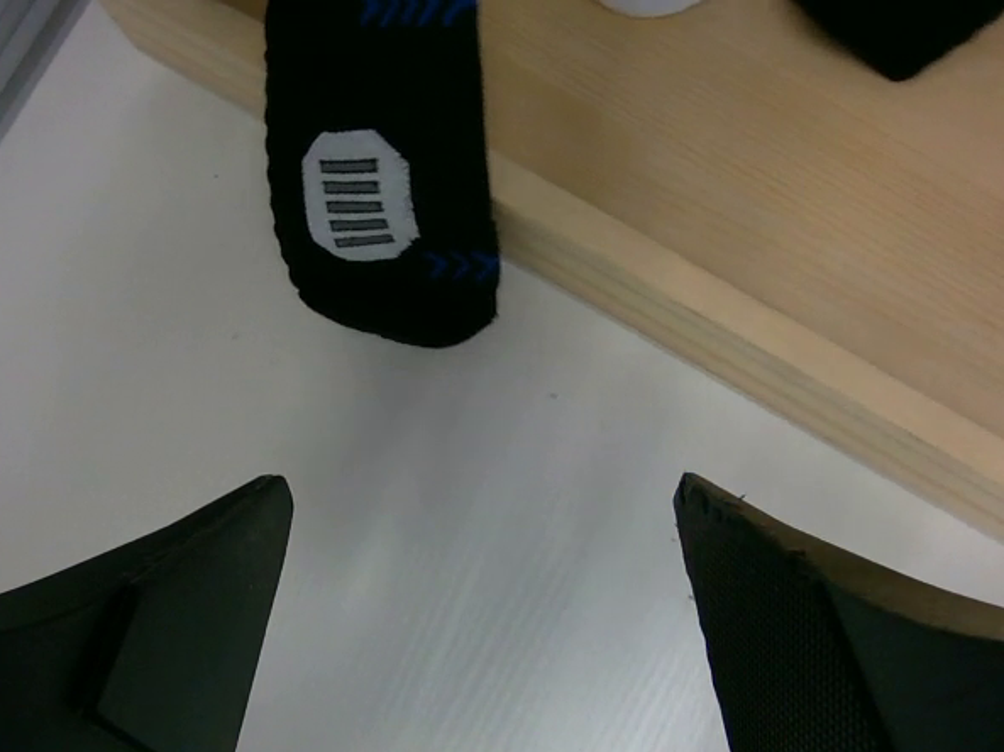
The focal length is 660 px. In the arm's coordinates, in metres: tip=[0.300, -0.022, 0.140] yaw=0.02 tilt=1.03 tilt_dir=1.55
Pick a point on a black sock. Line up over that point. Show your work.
Black sock: at (376, 188)
Where the gripper would land: (461, 502)
Error right in the picture ≈ -0.031 m
Error up in the picture ≈ 0.107 m
Picture right, in the arm's axes = (cos(yaw), sin(yaw)) = (cos(0.02), sin(0.02)) = (1.000, 0.020)
Picture up, in the arm's axes = (-sin(yaw), cos(yaw)) = (-0.020, 1.000)
Move = error right × picture right + error up × picture up = -0.031 × (1.000, 0.020) + 0.107 × (-0.020, 1.000) = (-0.033, 0.106) m
Target = tip + move = (0.300, -0.022) + (-0.033, 0.106) = (0.267, 0.084) m
Distance to move = √((-0.033)² + 0.106²) = 0.111 m
Lined up before moving (within 0.02 m)? 0.111 ≥ 0.02, so no
